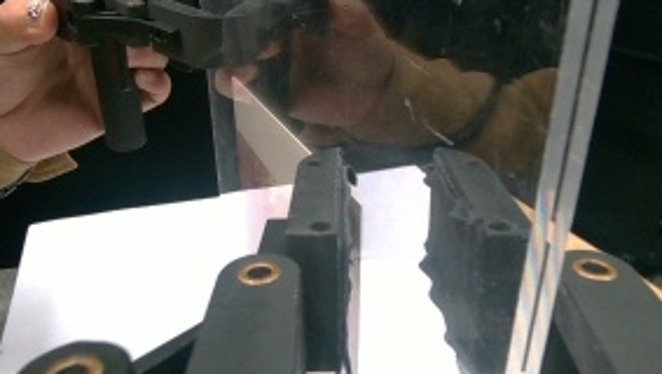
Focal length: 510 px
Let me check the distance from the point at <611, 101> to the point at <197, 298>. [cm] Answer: 155.6cm
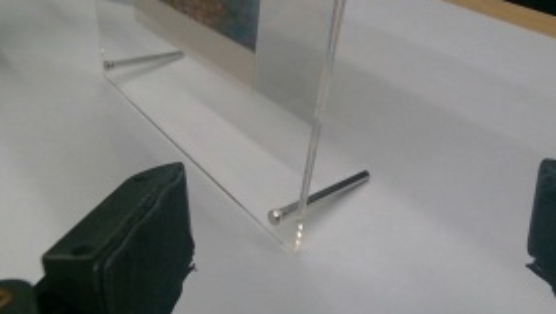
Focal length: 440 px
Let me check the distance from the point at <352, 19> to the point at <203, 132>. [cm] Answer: 21.9cm
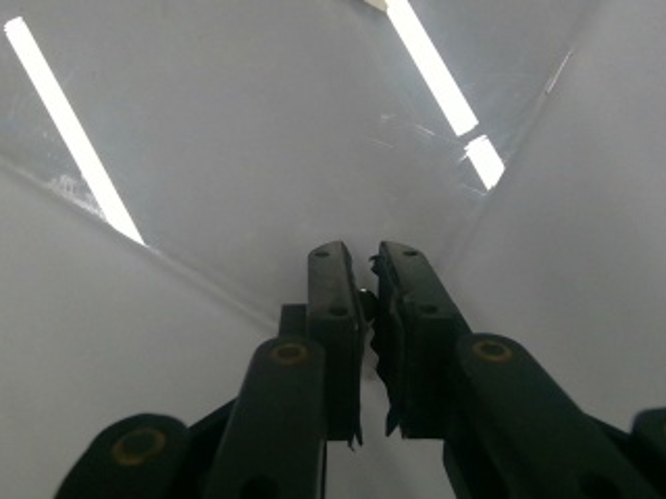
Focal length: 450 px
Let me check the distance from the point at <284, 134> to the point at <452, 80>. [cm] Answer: 4.9cm
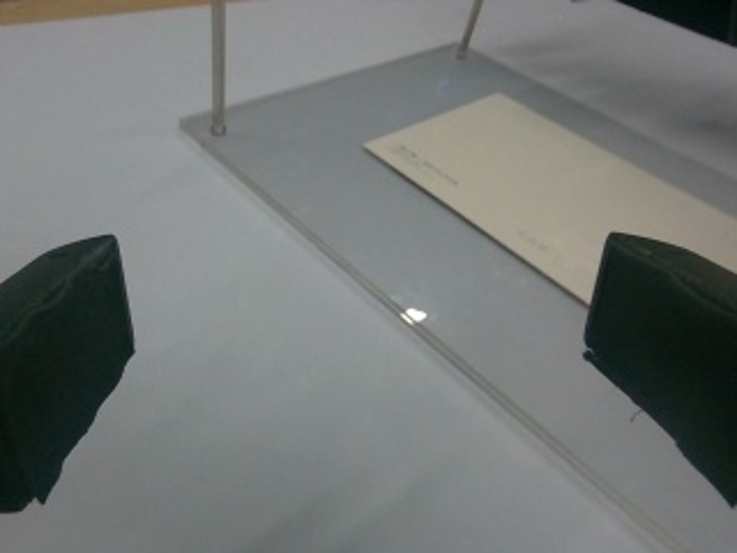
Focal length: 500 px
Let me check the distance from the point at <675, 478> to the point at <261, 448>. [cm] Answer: 13.1cm
